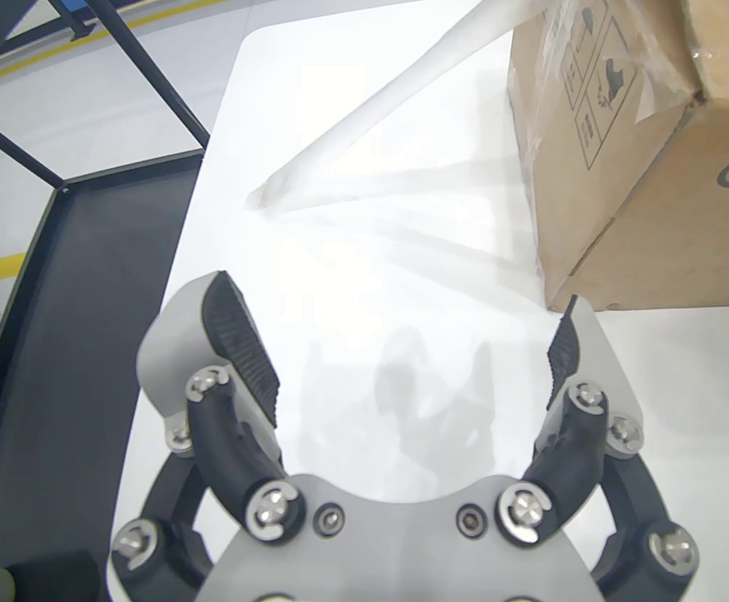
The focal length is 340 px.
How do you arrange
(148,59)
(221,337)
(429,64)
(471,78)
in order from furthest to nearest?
(148,59) → (471,78) → (429,64) → (221,337)

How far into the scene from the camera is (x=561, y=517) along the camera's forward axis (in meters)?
0.060

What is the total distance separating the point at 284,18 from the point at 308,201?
182.5 cm

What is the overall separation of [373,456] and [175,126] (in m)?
1.573

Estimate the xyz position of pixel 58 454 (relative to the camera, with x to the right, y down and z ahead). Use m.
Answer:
(-0.418, 0.209, 0.487)

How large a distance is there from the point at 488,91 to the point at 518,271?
0.642 ft

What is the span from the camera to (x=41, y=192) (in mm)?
1301

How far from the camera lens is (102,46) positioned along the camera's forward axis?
1.764m

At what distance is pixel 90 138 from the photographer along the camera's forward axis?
142.7 cm

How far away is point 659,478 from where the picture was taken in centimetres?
16.8

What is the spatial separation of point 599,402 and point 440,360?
0.147 metres

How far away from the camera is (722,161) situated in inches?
3.40

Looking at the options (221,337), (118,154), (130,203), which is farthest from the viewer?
(118,154)

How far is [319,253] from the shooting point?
0.277 metres

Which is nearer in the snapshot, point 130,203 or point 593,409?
point 593,409

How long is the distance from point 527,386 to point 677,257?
0.107 m

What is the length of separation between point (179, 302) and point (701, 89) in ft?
0.501

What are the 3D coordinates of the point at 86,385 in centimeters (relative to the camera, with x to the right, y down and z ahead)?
(-40.5, 12.2, 52.2)

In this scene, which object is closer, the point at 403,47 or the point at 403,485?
the point at 403,485

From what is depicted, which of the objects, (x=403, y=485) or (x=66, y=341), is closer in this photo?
(x=403, y=485)

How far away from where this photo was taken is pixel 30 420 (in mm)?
518

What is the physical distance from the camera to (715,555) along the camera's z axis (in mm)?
148

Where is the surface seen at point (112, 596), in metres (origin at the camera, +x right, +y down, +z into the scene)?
(-0.165, 0.192, 0.228)
